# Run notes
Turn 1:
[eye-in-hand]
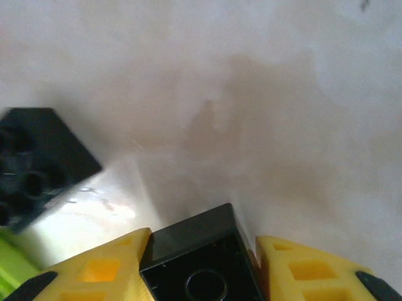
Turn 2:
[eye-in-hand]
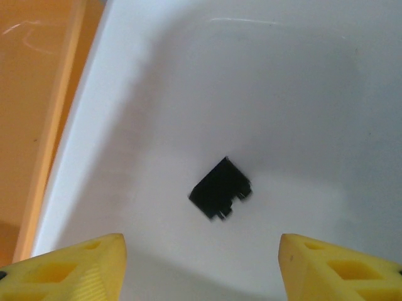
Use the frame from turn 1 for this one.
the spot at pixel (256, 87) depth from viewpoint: 8.6 centimeters
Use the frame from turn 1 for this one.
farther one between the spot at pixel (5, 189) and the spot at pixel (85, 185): the spot at pixel (85, 185)
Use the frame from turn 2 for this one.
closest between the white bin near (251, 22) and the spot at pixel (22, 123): the white bin near (251, 22)
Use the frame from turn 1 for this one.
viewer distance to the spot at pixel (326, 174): 9.0 centimeters
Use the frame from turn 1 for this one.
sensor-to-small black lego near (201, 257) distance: 7.2 centimeters
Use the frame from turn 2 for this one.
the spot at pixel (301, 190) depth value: 15.5 centimeters
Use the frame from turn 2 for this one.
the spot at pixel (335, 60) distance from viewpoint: 15.6 centimeters
